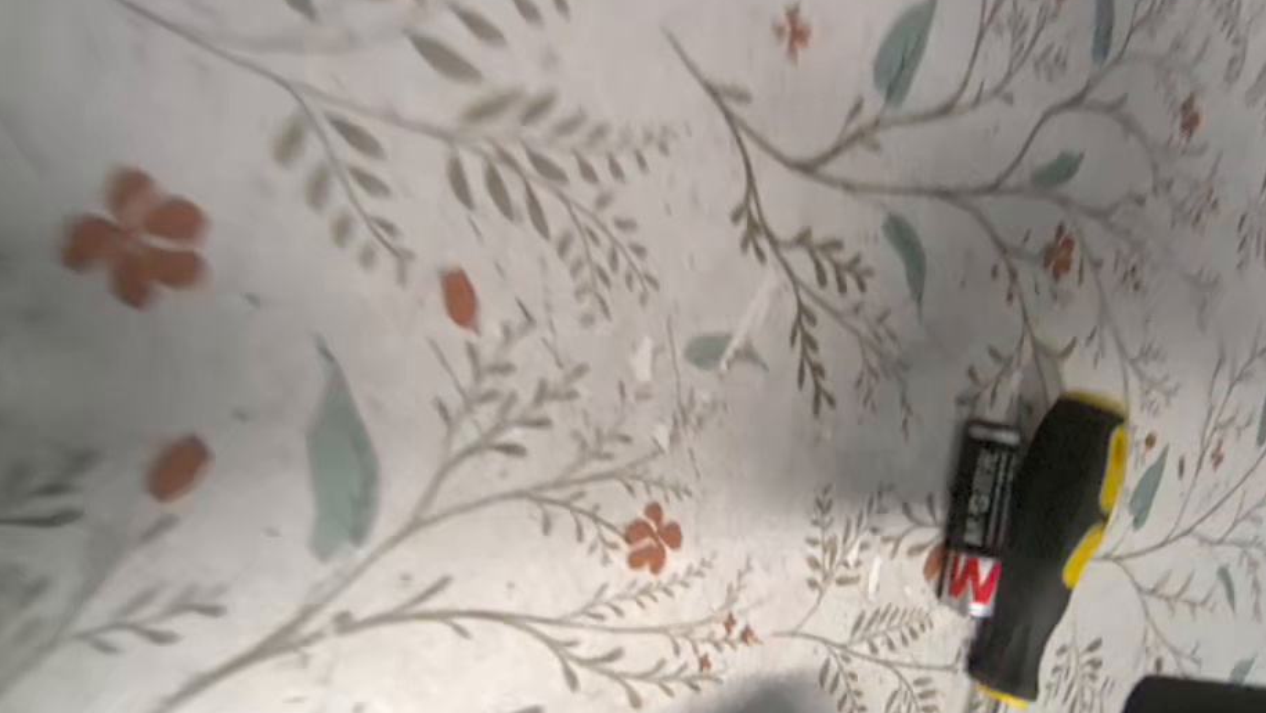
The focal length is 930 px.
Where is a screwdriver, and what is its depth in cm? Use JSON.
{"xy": [1071, 468], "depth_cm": 24.4}
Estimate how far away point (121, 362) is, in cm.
12.1
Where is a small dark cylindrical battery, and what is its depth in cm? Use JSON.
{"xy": [988, 452], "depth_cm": 23.7}
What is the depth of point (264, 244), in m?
0.130
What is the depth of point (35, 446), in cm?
11.6
